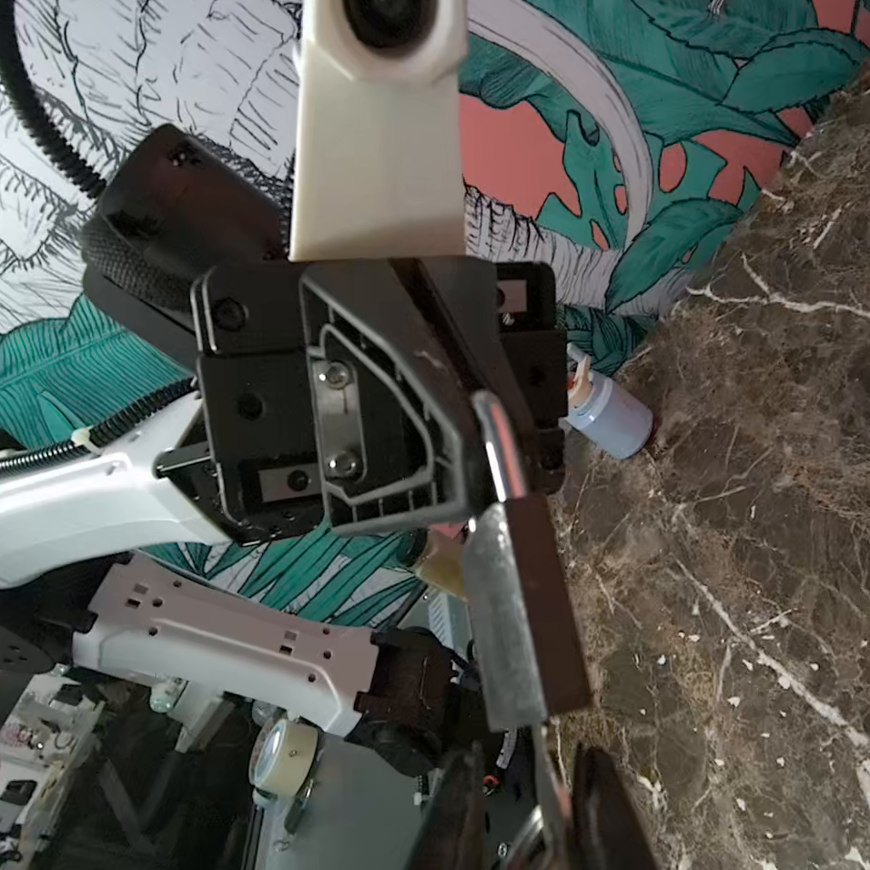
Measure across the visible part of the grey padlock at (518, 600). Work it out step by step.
Real size ≈ 4.7 cm
Endpoints: (476, 391), (543, 722)
Size in pixels = sqrt((543 - 476)^2 + (722 - 391)^2) = 338 px
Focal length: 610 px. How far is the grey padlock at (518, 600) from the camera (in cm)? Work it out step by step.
Distance = focal length * real size / size in pixels = 610 * 4.7 / 338 = 8.5 cm
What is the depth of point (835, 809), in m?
0.316
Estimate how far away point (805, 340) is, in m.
0.494
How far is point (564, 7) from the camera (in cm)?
59.3
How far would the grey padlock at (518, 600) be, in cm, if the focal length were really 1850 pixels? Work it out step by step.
Distance = focal length * real size / size in pixels = 1850 * 4.7 / 338 = 25.7 cm
